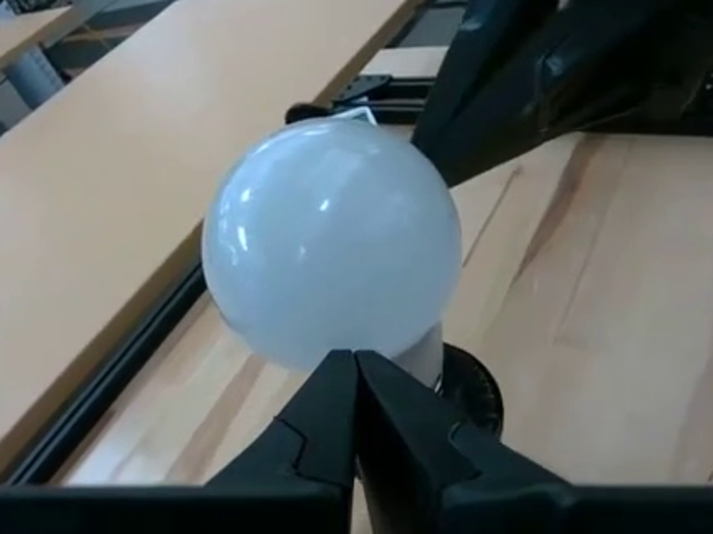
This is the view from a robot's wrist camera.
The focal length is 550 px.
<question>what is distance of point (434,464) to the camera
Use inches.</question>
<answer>2.5</answer>
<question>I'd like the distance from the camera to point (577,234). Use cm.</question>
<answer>48.3</answer>
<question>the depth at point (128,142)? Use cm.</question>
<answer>88.2</answer>
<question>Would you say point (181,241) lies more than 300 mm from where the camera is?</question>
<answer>Yep</answer>
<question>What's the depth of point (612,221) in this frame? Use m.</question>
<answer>0.483</answer>
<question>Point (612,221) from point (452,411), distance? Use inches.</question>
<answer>18.0</answer>
